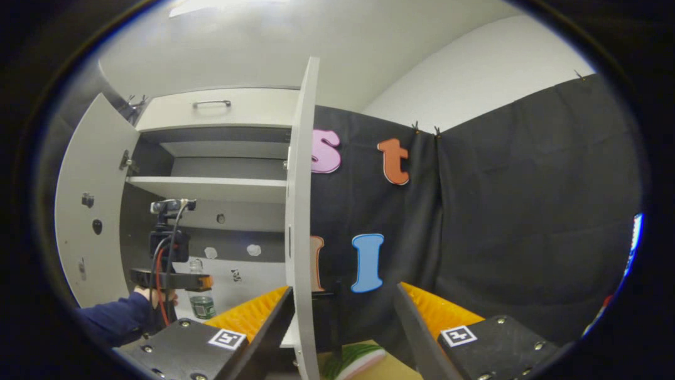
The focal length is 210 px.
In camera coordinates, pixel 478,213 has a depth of 75.9 centimetres.
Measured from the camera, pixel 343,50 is 132.8 centimetres away.
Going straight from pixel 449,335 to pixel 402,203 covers 93.3 centimetres.
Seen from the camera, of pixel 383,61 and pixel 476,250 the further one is pixel 383,61.
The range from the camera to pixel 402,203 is 94.9 centimetres.
